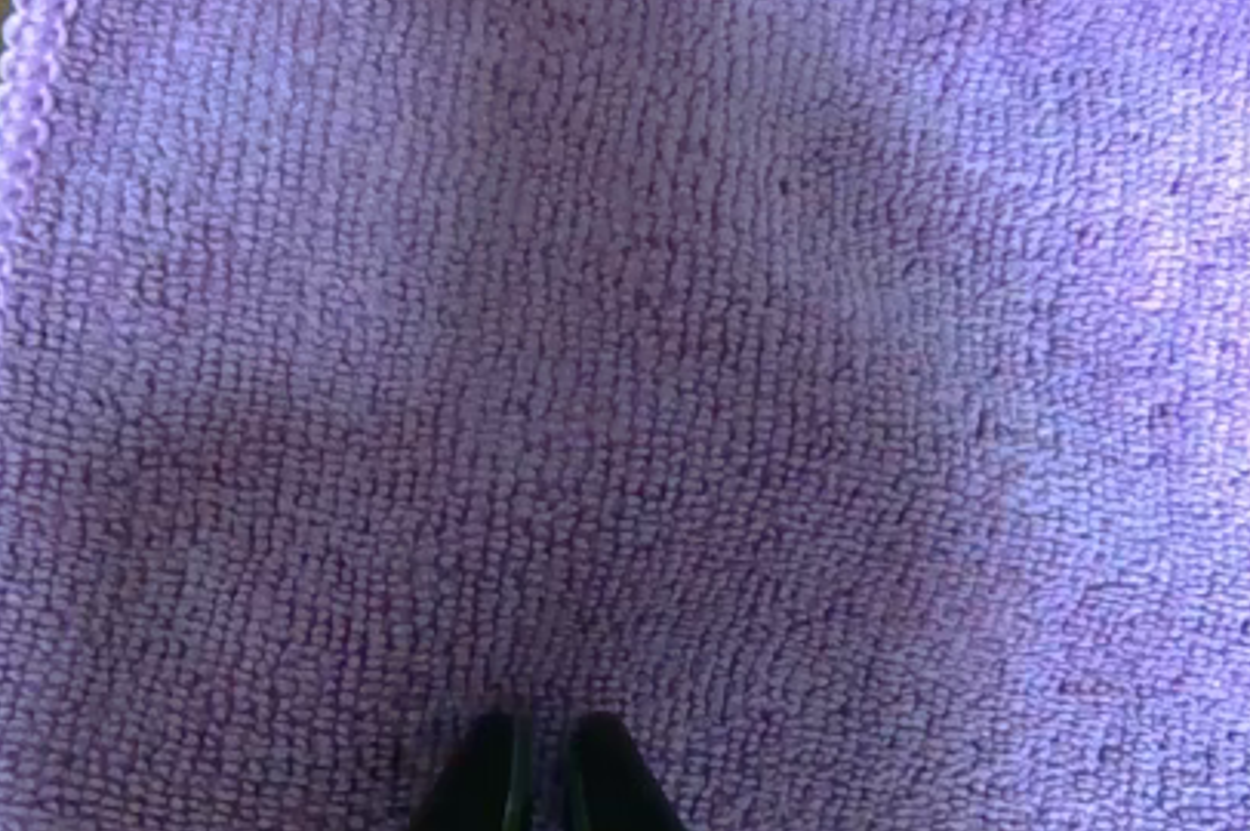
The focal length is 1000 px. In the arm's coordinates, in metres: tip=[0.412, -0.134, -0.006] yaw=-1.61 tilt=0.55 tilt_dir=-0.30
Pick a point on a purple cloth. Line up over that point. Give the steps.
Purple cloth: pixel (740, 300)
Spot straight below the gripper: (528, 762)
Error right in the picture ~ 0.020 m
Error up in the picture ~ 0.046 m
Picture right, in the arm's axes = (cos(yaw), sin(yaw)) = (cos(-1.61), sin(-1.61)) = (-0.039, -0.999)
Picture up, in the arm's axes = (-sin(yaw), cos(yaw)) = (0.999, -0.039)
Move = error right * picture right + error up * picture up = 0.020 * (-0.039, -0.999) + 0.046 * (0.999, -0.039) = (0.045, -0.022) m
Goal = tip + move = (0.412, -0.134) + (0.045, -0.022) = (0.457, -0.156) m
Distance to move = sqrt(0.045**2 + (-0.022)**2) = 0.050 m
Lined up to begin with (within 0.02 m)? 0.050 >= 0.02, so no
